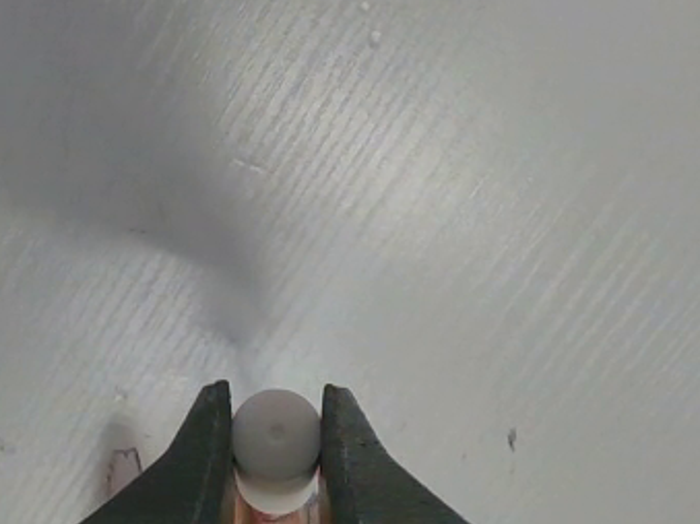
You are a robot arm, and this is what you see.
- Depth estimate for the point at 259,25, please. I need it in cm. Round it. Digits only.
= 16
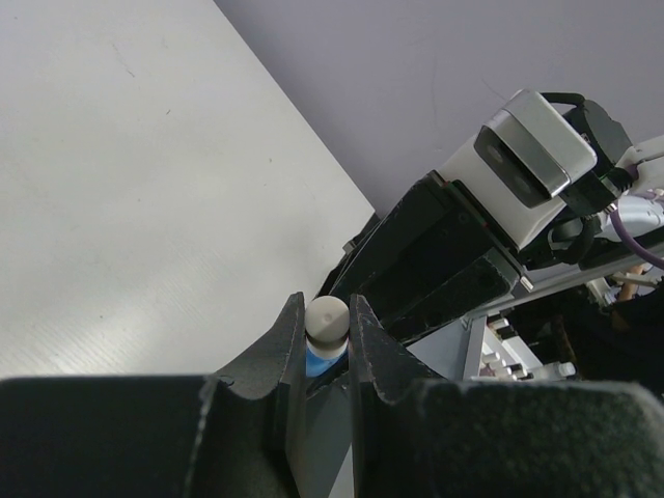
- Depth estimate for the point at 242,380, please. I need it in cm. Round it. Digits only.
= 7
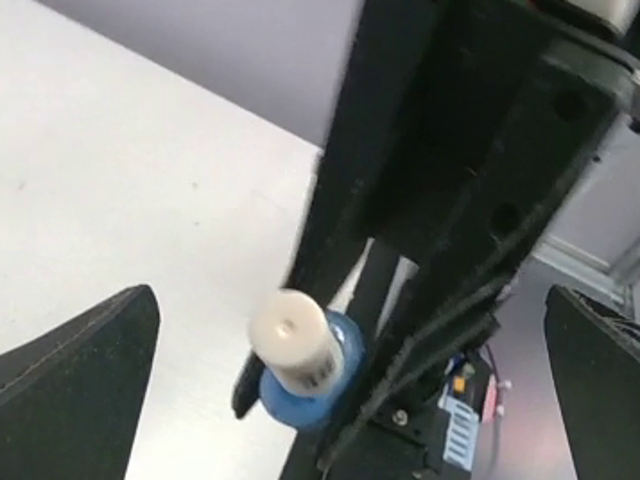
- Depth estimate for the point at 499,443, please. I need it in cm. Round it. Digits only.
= 70
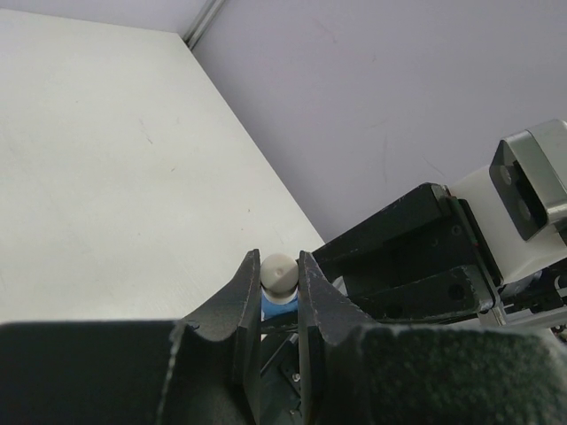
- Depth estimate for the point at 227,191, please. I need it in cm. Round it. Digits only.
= 72
